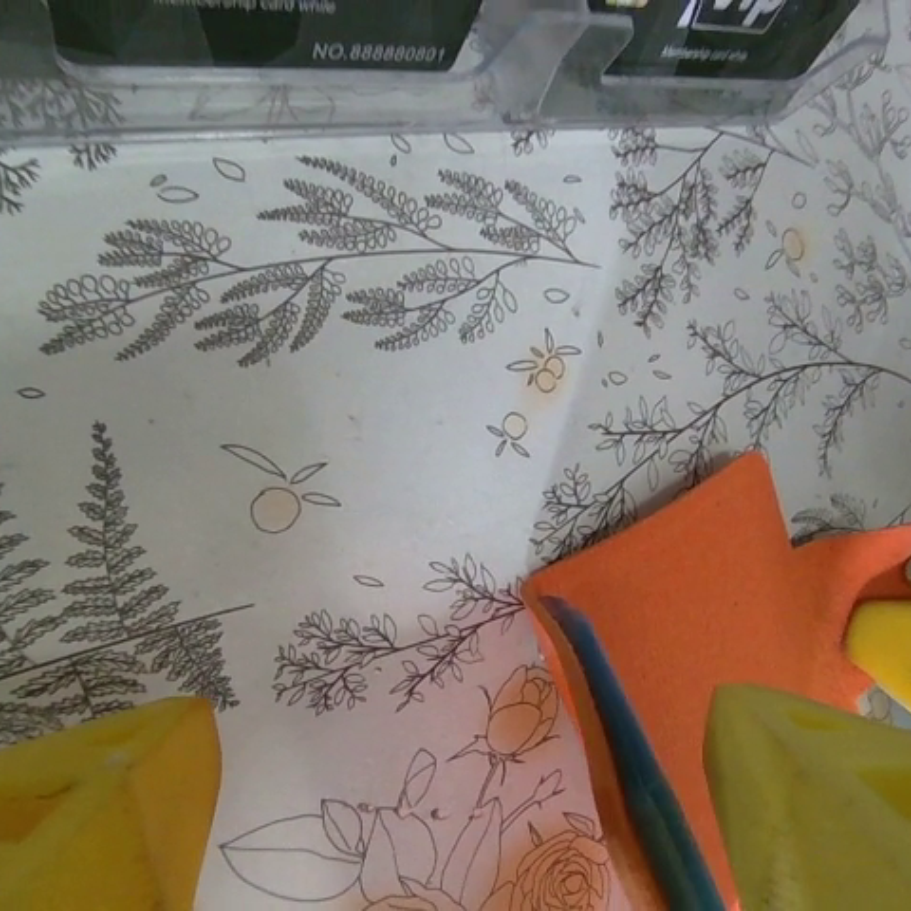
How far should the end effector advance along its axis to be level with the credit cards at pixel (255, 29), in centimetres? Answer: 6.6 cm
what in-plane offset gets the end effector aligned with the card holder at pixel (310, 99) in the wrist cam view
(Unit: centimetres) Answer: 2.7 cm to the left, 7.2 cm up
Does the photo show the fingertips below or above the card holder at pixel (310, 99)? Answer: Below
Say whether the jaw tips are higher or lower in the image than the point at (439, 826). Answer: Higher
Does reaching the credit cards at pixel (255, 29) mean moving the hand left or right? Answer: Left
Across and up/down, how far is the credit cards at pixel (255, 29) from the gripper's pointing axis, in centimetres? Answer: 3.3 cm to the left, 8.2 cm up
